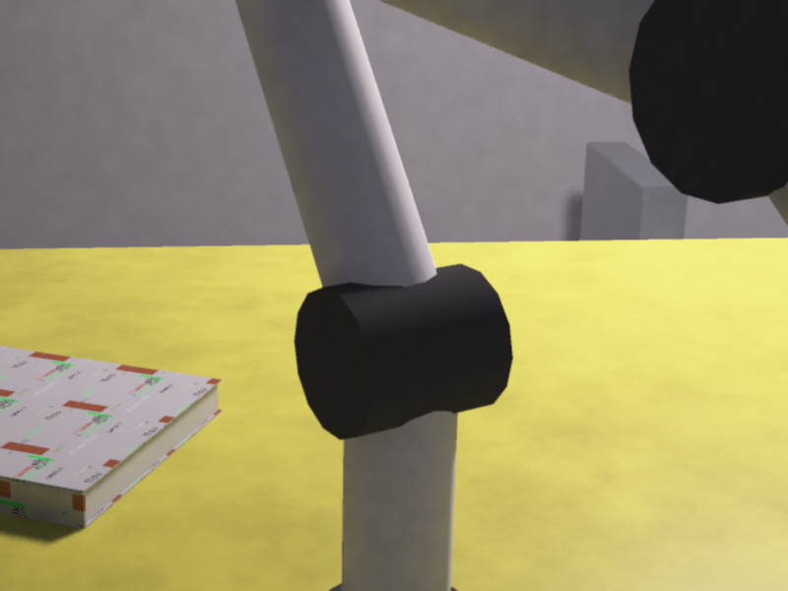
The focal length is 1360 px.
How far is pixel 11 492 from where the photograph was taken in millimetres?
702

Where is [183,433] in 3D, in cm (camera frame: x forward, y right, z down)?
(79.6, -12.3, 8.1)

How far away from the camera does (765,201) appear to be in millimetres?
3101

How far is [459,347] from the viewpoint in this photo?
1.640 feet

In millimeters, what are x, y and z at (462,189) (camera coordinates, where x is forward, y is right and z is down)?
(3168, 160, -247)

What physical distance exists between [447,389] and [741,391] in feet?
1.45

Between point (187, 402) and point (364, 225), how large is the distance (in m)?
0.32

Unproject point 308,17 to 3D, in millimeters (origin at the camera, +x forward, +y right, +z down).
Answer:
(527, -33, -108)

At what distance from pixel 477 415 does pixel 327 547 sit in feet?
0.63

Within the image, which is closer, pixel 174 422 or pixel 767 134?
pixel 767 134

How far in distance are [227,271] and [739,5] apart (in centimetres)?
82.6

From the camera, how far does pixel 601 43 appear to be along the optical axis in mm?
375

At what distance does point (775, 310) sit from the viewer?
1.05 meters

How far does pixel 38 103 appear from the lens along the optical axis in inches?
126.42

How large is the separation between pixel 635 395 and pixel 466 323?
402 mm

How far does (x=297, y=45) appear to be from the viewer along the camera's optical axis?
52.4 centimetres

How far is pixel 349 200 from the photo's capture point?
0.51 m

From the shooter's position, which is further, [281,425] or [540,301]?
[540,301]

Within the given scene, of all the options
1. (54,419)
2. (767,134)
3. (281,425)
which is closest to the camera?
(767,134)

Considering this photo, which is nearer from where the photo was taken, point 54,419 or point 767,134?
point 767,134

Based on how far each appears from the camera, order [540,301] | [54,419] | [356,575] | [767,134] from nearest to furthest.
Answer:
[767,134] → [356,575] → [54,419] → [540,301]

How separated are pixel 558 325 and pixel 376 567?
1.650 ft

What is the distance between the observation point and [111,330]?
3.197ft
